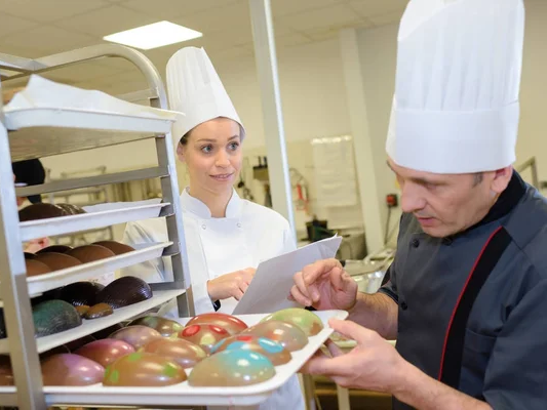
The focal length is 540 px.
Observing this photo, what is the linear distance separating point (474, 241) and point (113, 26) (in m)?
3.62

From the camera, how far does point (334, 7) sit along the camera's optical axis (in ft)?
14.2

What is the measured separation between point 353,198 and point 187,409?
4.28 meters

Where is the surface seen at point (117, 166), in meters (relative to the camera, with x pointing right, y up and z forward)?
(-1.83, 0.45, 6.40)

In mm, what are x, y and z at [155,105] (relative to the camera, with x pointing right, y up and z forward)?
(-243, 206, 1122)

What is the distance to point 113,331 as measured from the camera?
108cm

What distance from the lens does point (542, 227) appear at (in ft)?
3.62

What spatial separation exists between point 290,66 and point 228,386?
16.6 feet

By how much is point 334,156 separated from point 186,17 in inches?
77.2

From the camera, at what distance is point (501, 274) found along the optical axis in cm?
110

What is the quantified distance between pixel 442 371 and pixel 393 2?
380 centimetres

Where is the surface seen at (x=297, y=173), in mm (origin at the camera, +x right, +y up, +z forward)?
(241, 319, 5533)

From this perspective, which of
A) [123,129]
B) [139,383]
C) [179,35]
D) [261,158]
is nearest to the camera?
[139,383]

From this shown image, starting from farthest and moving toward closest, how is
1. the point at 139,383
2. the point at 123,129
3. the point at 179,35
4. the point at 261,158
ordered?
the point at 261,158 → the point at 179,35 → the point at 123,129 → the point at 139,383

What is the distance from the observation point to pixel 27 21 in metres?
3.75

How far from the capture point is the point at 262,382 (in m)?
0.71

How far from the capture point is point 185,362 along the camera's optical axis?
2.74ft

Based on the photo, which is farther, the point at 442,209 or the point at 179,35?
the point at 179,35

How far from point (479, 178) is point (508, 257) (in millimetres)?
176

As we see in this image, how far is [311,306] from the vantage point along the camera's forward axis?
1.52 metres

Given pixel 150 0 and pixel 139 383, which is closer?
pixel 139 383

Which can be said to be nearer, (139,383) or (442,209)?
(139,383)

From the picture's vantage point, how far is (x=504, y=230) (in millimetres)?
1143
